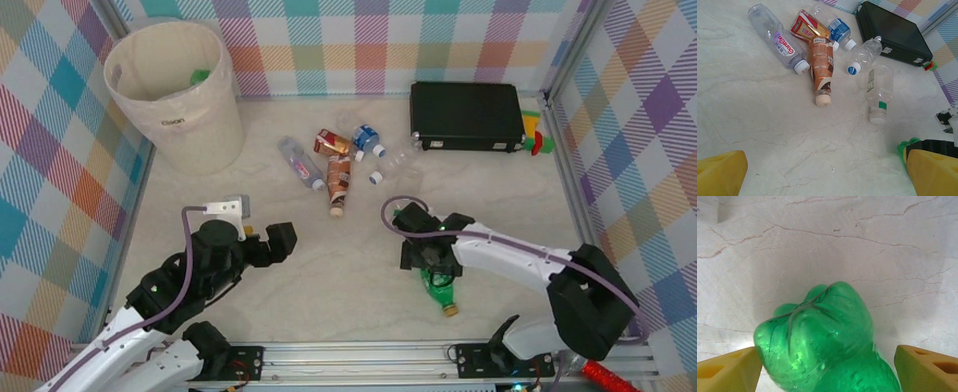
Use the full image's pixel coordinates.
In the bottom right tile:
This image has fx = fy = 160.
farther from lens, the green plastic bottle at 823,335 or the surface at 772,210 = the surface at 772,210
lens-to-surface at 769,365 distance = 0.080 meters
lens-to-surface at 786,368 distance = 0.077 meters
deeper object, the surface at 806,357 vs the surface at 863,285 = the surface at 863,285
